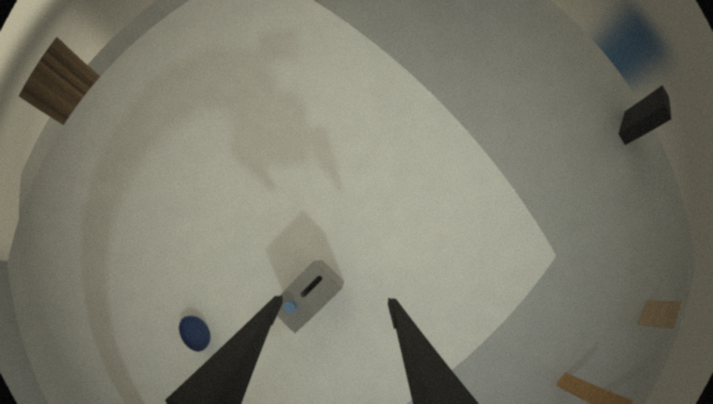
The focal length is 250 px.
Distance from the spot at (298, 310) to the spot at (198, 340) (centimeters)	18.6 cm
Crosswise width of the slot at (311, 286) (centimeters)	0.5 cm
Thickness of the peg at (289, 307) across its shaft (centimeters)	1.0 cm
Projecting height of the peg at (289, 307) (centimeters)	0.9 cm
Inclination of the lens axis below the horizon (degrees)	78°
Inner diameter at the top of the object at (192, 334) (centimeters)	4.9 cm
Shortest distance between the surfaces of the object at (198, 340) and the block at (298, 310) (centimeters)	12.3 cm
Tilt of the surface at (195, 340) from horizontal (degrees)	1°
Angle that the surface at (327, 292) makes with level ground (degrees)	0°
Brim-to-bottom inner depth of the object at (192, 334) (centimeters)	0.8 cm
